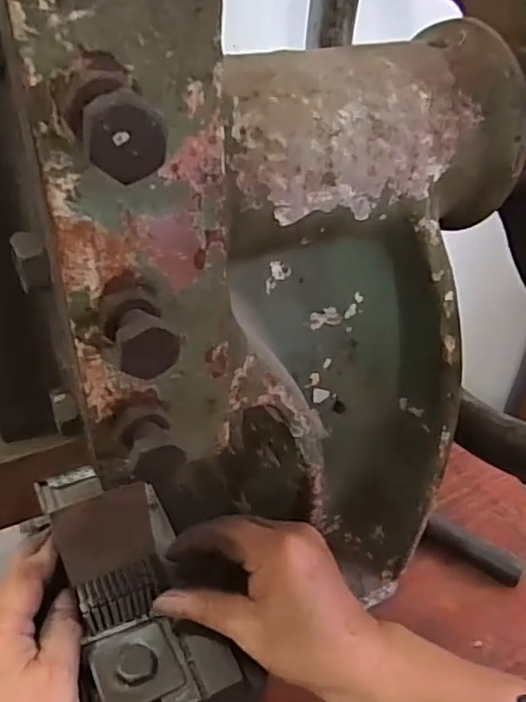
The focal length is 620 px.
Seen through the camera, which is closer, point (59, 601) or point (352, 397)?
point (59, 601)

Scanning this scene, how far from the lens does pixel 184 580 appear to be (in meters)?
0.347

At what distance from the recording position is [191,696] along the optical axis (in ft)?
0.975

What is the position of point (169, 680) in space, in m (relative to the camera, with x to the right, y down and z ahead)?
(-0.047, 0.167, 0.302)

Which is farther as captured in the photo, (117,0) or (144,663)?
(144,663)

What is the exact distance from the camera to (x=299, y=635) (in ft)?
0.916

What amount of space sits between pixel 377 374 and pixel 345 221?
0.471 ft

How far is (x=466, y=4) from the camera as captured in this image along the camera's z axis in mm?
351

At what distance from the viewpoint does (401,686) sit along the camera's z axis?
274mm

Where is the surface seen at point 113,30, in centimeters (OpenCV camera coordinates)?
(-3.4, -7.2, 14.9)

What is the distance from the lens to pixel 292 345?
34.3cm

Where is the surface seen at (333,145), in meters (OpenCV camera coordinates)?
(0.029, -0.080, 0.252)

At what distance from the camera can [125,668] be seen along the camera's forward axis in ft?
0.990

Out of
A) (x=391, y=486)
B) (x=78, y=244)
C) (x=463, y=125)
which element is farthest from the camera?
(x=391, y=486)

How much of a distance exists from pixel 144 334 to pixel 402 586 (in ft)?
1.221

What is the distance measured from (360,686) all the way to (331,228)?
0.686 ft

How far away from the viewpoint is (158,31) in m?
0.153

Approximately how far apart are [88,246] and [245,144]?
8.8 centimetres

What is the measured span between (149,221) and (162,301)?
2.5cm

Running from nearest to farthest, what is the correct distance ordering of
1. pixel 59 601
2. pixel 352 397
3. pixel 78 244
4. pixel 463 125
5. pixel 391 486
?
pixel 78 244 → pixel 463 125 → pixel 59 601 → pixel 352 397 → pixel 391 486

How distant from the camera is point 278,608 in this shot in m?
0.283
